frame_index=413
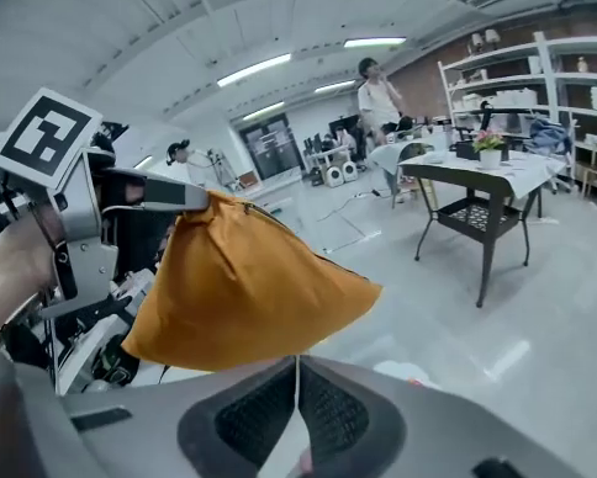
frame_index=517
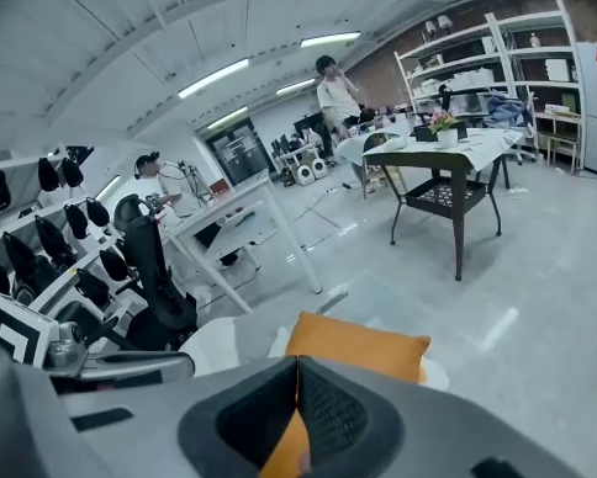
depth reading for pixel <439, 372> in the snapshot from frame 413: 53.4cm
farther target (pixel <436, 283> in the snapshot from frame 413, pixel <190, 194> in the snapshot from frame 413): pixel <436, 283> in the snapshot from frame 413
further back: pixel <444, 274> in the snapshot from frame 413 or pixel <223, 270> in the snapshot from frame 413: pixel <444, 274> in the snapshot from frame 413
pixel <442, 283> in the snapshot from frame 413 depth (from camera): 92.3cm
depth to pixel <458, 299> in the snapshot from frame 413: 78.6cm
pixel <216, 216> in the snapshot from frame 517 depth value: 87.9cm
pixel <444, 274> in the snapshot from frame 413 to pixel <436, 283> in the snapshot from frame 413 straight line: 11.4cm
